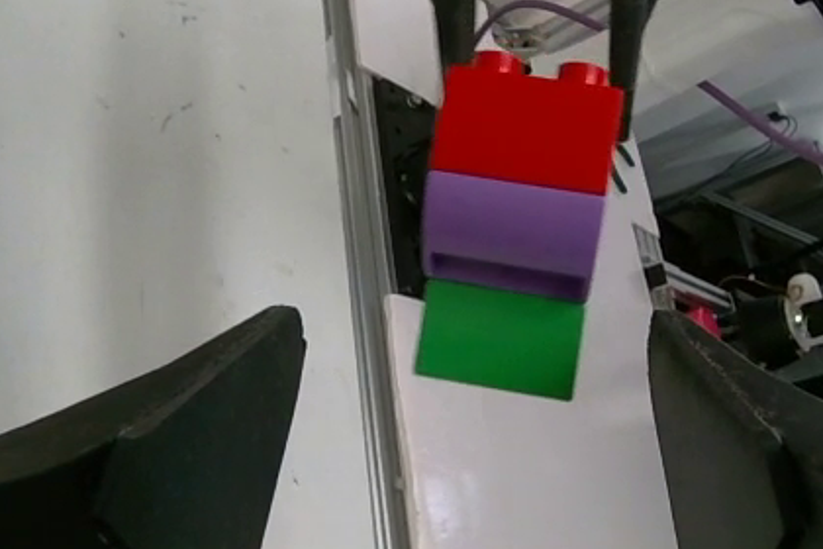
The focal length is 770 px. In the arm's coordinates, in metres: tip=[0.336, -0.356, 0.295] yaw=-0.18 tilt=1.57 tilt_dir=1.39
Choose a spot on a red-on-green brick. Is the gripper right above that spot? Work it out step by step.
Red-on-green brick: pixel (506, 340)
Spot straight below the gripper: (470, 325)
Error right in the image: about 0.004 m
Error up in the image: about -0.004 m
Image right, in the arm's axes = (cos(yaw), sin(yaw)) = (cos(-0.18), sin(-0.18)) = (0.984, -0.179)
Image up, in the arm's axes = (-sin(yaw), cos(yaw)) = (0.179, 0.984)
Move = error right * image right + error up * image up = 0.004 * (0.984, -0.179) + (-0.004) * (0.179, 0.984) = (0.003, -0.005) m
Target = tip + move = (0.336, -0.356) + (0.003, -0.005) = (0.339, -0.361) m
Length of the move = sqrt(0.003^2 + (-0.005)^2) = 0.006 m
Lined up (within 0.02 m)? 0.006 < 0.02, so yes
